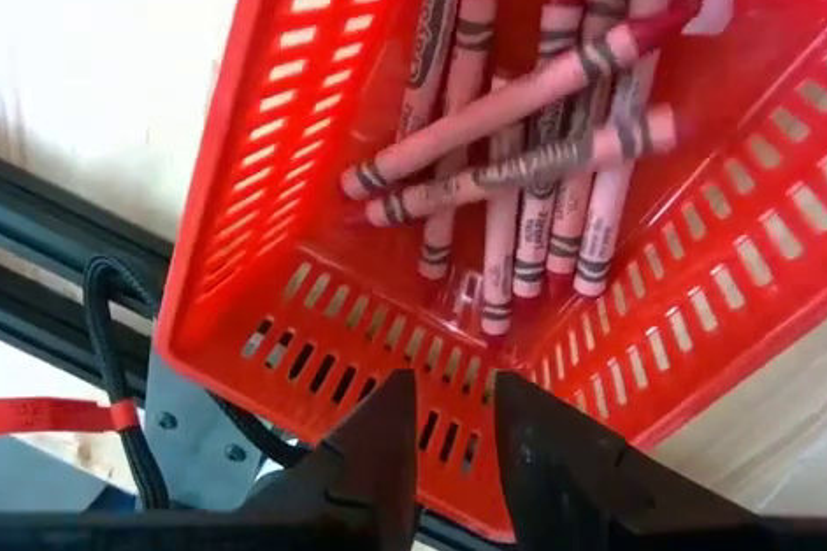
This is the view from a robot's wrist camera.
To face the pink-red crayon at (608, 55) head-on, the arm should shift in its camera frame up.
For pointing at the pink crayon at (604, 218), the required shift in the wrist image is up.
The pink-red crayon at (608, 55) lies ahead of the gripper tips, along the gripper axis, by 33 mm.
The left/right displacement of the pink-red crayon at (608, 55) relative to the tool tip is 33 mm to the right.
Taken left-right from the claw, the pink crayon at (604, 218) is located 40 mm to the right.
